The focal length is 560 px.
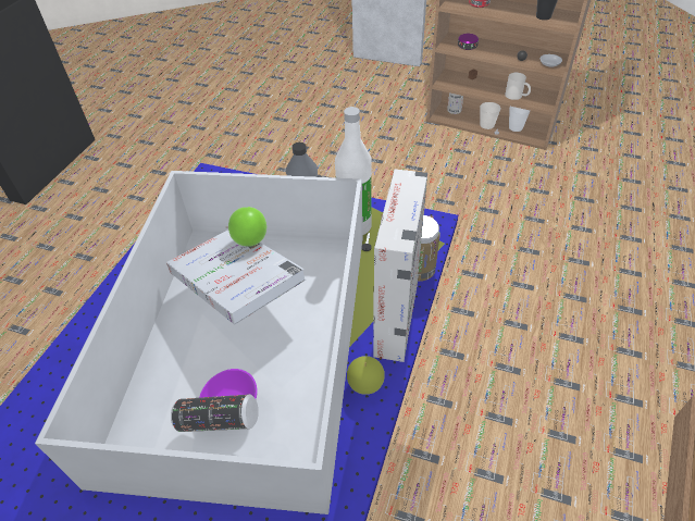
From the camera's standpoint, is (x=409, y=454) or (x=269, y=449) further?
(x=409, y=454)

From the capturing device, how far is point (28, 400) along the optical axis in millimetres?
1017

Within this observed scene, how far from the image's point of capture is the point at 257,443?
3.105ft

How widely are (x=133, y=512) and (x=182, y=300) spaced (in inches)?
16.46

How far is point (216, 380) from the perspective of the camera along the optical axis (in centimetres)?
99.7

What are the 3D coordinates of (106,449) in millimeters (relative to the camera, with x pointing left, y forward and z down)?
(330, 771, 258)

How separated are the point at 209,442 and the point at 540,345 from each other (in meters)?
1.195

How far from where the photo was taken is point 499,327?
6.052ft

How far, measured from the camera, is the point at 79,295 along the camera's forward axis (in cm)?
199.3

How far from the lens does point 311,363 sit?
3.438 feet

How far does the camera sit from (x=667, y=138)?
8.218 feet

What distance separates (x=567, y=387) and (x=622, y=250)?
65.5 cm

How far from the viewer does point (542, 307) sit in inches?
74.66

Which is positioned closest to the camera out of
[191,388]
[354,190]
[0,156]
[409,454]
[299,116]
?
[191,388]

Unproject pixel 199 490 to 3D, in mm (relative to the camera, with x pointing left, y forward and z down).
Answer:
(222, 848, 345)

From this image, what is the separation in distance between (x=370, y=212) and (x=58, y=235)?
59.64 inches

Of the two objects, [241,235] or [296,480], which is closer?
[296,480]

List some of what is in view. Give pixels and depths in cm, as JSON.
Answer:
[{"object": "book", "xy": [235, 275], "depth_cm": 105.7}, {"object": "can", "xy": [214, 413], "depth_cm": 88.6}, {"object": "box", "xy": [398, 263], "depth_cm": 85.3}]
